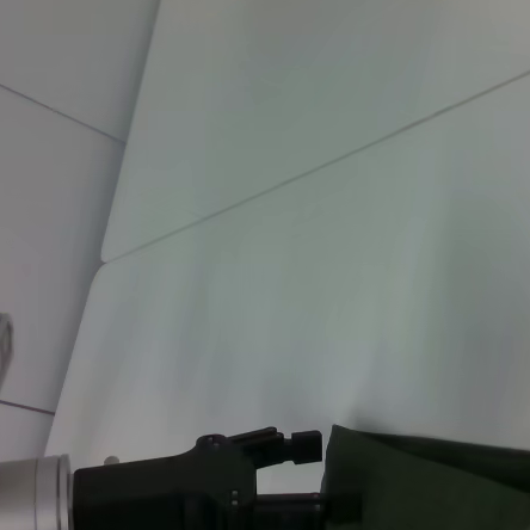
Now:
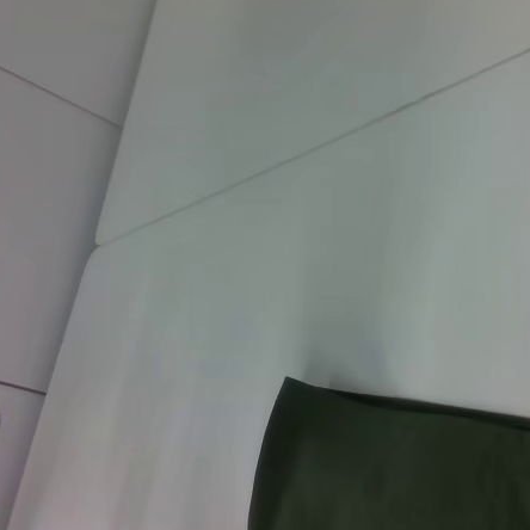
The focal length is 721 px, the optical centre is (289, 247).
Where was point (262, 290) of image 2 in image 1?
[275, 309]
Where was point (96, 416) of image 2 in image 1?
[107, 436]
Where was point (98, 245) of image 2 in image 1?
[104, 262]
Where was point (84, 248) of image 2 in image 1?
[89, 265]
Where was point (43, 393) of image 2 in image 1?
[52, 412]
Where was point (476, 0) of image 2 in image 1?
[487, 14]
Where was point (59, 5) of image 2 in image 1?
[58, 21]
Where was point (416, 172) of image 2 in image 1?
[431, 189]
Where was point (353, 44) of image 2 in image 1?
[361, 59]
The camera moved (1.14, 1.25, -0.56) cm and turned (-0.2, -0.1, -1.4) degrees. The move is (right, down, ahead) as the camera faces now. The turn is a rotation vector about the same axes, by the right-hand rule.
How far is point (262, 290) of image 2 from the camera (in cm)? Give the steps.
In image 1: (275, 309)
Lens distortion: small
Without the rotation = (275, 309) rotated by (0.2, 0.1, 1.4) degrees = (275, 306)
Disparity in y = 306 - 290 = 16 px
Pixels from centre = 306 - 247 = 59 px
Depth = (focal length * move down - pixels from centre * move ahead) / disparity = (721 * 1.25 - 59 * (-0.56)) / 16 = (901.25 - (-33.04)) / 16 = 934.29 / 16 = 58.4 cm
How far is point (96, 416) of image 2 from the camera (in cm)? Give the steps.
In image 1: (107, 436)
Lens distortion: small
Without the rotation = (107, 436) rotated by (0.2, 0.1, 1.4) degrees = (104, 429)
Disparity in y = 429 - 416 = 13 px
Pixels from centre = 429 - 247 = 182 px
Depth = (focal length * move down - pixels from centre * move ahead) / disparity = (721 * 1.25 - 182 * (-0.56)) / 13 = (901.25 - (-101.92)) / 13 = 1003.17 / 13 = 77.2 cm
